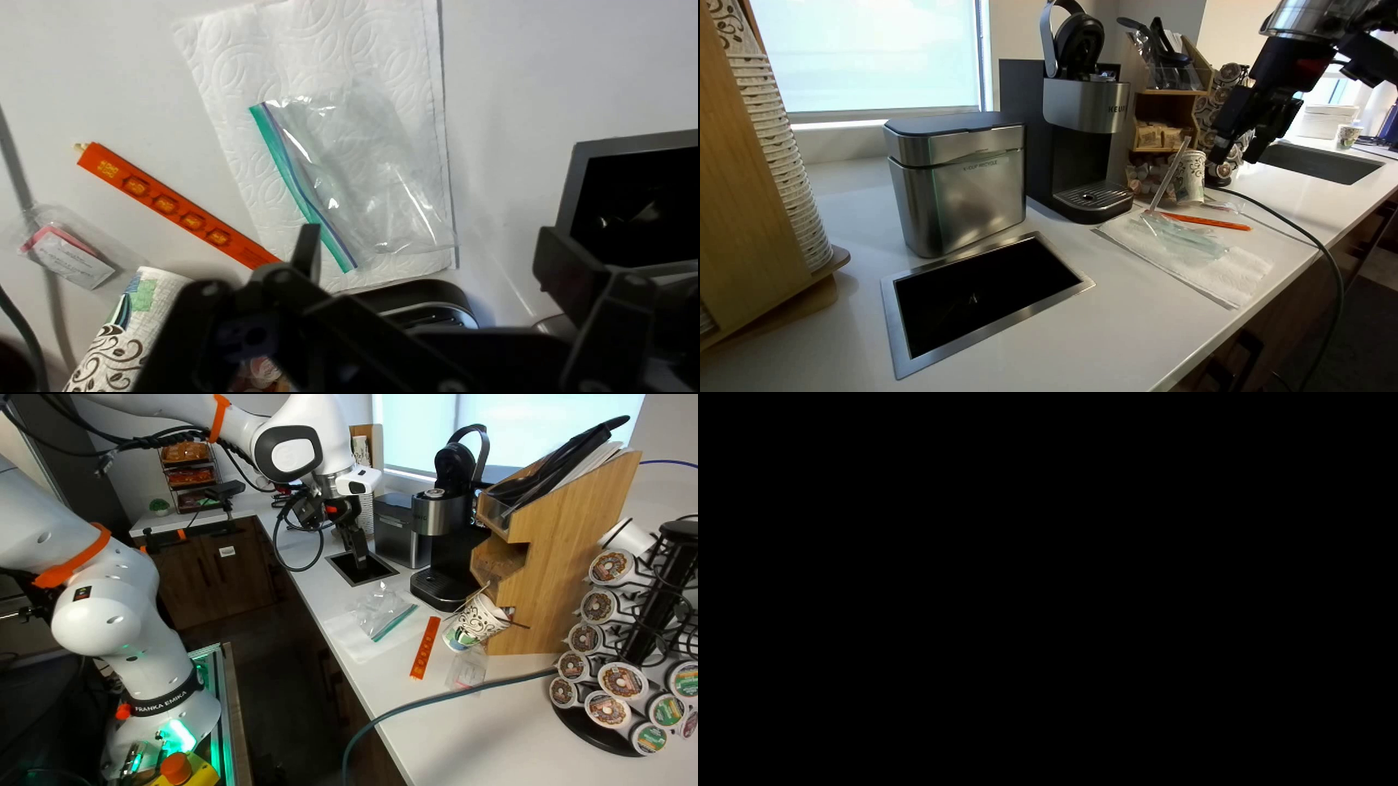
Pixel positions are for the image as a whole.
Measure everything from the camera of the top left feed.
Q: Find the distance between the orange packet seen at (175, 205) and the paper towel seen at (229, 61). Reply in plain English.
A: The vector from the orange packet seen at (175, 205) to the paper towel seen at (229, 61) has a length of 13.6 cm.
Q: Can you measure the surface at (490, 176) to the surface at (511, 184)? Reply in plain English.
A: A straight line from the surface at (490, 176) to the surface at (511, 184) would be 2.5 cm long.
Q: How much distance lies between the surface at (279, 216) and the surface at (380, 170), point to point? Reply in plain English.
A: The real-world distance between the surface at (279, 216) and the surface at (380, 170) is approximately 10.3 cm.
